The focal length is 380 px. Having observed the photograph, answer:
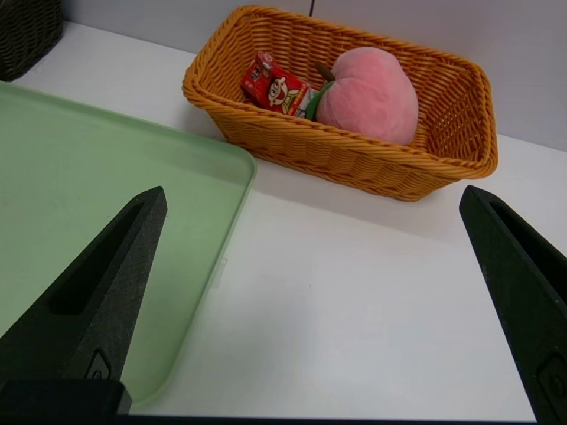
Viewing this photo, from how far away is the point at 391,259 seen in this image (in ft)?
1.19

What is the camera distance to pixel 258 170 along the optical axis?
1.342ft

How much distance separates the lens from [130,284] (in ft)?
0.29

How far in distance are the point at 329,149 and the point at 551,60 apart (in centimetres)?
28.8

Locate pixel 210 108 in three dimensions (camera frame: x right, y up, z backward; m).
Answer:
(-0.064, 0.090, -0.333)

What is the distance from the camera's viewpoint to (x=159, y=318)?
0.30m

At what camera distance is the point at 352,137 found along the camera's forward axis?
0.33m

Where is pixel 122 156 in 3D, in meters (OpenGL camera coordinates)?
(-0.166, 0.058, -0.393)

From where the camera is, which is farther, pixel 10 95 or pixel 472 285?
pixel 10 95

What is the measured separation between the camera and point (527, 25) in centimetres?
40.9

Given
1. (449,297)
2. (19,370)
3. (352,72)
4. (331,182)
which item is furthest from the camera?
(331,182)

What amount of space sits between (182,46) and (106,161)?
224 mm

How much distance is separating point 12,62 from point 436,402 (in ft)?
1.81

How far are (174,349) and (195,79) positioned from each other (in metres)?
0.23

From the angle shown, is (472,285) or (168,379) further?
(472,285)

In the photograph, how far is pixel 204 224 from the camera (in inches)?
14.05

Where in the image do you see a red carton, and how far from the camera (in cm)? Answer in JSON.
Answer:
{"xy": [276, 88], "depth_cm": 41.0}

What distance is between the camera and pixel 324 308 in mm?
324
